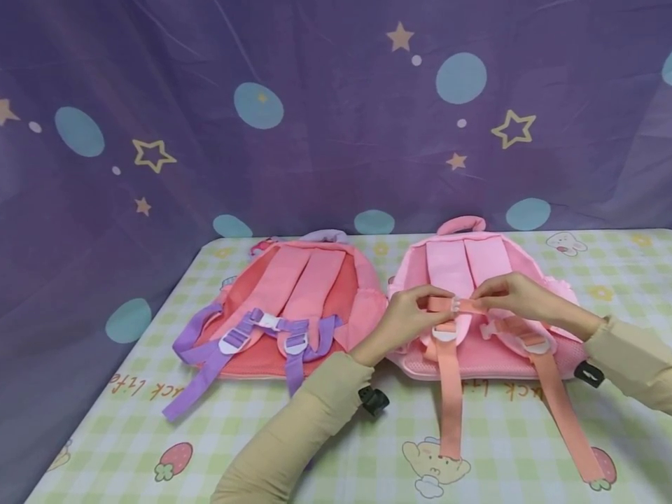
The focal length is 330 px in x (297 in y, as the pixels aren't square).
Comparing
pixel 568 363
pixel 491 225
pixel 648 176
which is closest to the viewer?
pixel 568 363

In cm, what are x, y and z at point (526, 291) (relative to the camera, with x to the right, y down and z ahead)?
(22.6, 5.2, 36.9)

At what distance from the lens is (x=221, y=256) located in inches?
29.50

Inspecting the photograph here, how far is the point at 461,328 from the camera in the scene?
1.374ft

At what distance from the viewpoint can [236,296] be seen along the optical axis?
0.58m

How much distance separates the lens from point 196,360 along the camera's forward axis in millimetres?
504

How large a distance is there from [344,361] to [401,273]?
0.765ft

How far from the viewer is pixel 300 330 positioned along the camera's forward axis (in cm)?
51.9

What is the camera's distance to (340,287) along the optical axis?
1.920 feet

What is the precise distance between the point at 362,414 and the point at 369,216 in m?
0.41

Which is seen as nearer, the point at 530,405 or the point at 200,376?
the point at 530,405

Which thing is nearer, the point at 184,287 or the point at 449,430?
the point at 449,430

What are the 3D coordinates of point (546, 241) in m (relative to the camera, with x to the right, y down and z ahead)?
(0.419, -0.023, 0.611)

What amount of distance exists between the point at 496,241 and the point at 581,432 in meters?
0.33

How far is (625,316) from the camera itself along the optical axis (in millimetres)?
459

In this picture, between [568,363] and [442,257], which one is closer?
[568,363]

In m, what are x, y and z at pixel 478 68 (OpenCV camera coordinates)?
(0.199, -0.286, 0.443)

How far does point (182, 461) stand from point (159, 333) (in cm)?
23.9

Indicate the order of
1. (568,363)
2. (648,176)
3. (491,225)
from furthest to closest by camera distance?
1. (491,225)
2. (648,176)
3. (568,363)

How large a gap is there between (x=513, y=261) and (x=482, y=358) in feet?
0.67

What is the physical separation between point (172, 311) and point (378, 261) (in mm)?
388

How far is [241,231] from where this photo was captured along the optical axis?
779 millimetres

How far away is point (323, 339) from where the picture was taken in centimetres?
48.6
